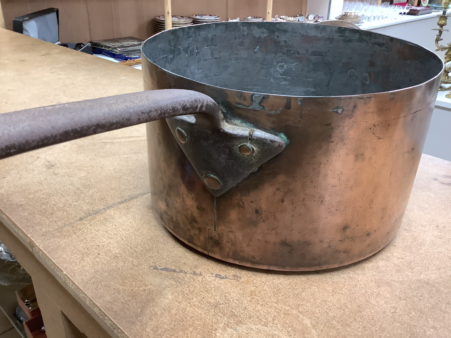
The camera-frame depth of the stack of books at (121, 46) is 88.0 inches.
